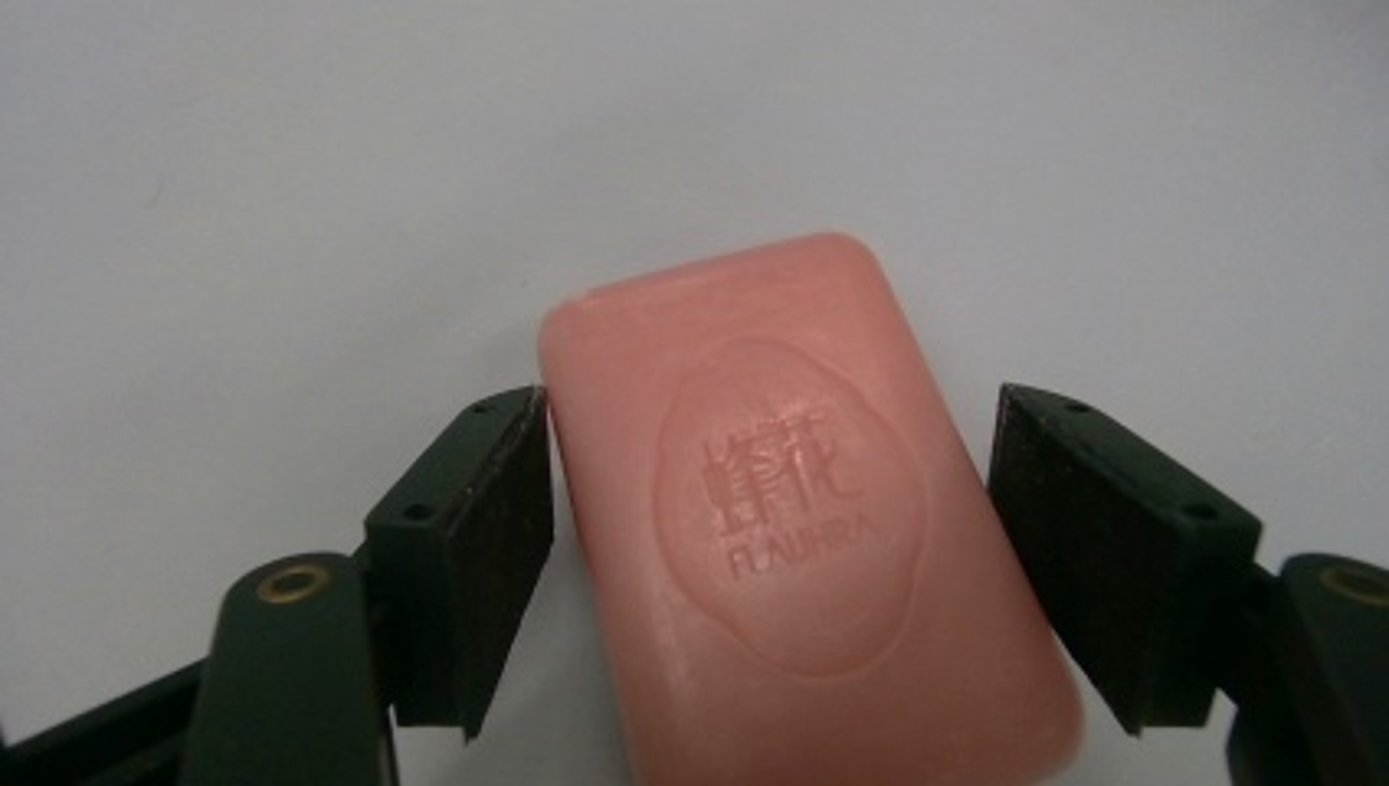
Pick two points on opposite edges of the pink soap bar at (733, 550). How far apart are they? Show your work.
Real size ≈ 5.0 cm
Endpoints: (593, 582), (983, 495)
Size in the image = √((983 − 593)² + (582 − 495)²) = 400 px
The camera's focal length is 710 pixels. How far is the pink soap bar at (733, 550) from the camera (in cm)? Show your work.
Depth = focal length × real size / size in the image = 710 × 5.0 / 400 = 8.9 cm
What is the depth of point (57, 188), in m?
0.146
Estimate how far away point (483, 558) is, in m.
0.072
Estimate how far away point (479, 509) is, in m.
0.071
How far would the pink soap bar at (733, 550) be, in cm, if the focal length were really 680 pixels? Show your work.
Depth = focal length × real size / size in the image = 680 × 5.0 / 400 = 8.5 cm
